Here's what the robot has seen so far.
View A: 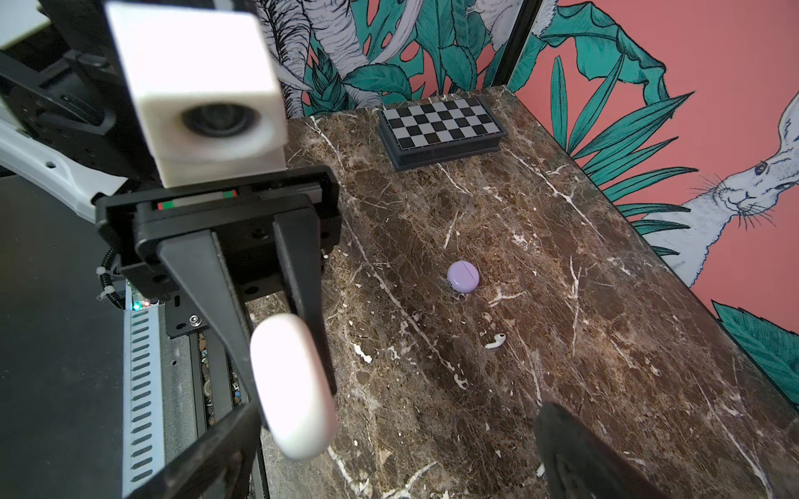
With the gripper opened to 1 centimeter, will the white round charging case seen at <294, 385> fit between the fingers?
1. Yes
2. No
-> 2. No
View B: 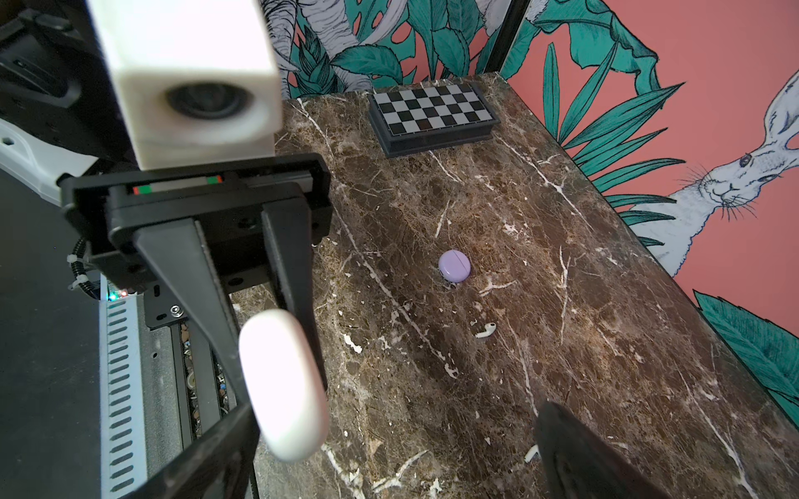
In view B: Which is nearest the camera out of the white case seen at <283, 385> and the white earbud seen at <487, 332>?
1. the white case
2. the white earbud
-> 1. the white case
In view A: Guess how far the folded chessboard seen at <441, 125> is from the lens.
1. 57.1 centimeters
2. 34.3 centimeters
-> 1. 57.1 centimeters
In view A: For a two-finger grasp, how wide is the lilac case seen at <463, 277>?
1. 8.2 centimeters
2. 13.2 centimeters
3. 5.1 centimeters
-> 3. 5.1 centimeters
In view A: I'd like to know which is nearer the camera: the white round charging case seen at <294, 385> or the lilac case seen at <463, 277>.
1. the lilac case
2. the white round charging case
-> 2. the white round charging case
